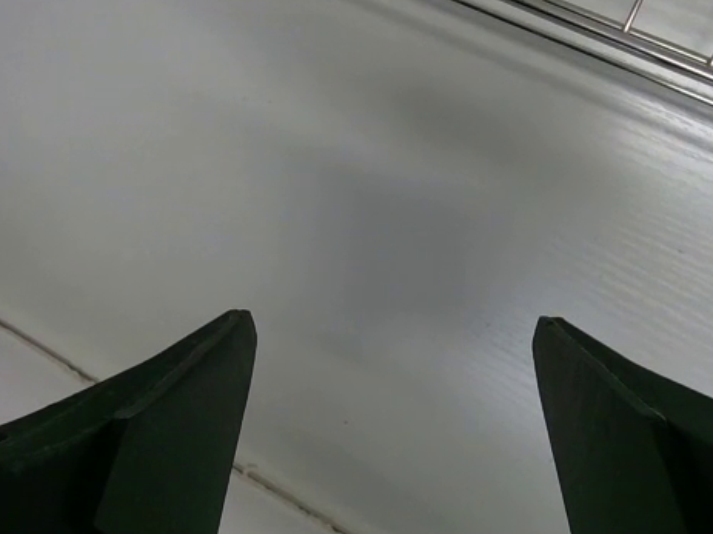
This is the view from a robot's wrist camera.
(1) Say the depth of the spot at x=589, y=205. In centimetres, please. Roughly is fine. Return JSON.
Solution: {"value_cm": 23}
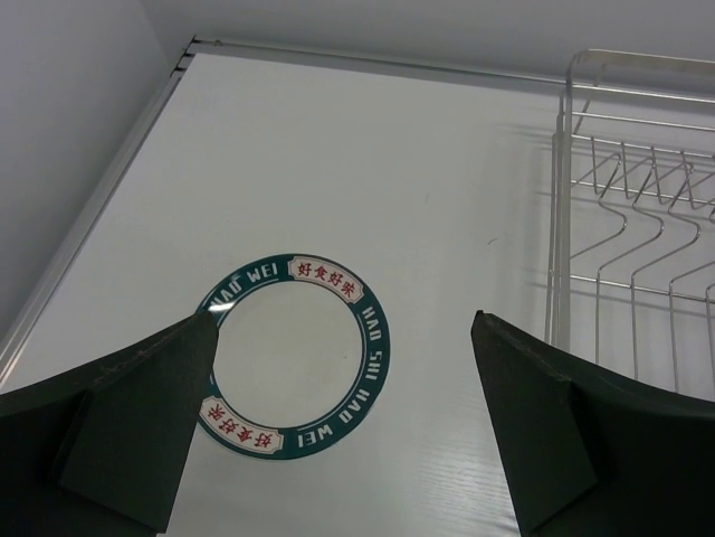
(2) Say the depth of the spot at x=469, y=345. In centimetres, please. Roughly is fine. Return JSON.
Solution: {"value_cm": 38}
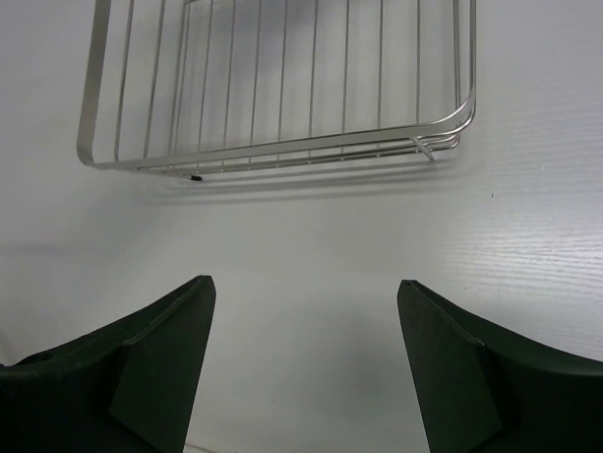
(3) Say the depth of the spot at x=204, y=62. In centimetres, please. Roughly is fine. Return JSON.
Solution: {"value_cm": 43}
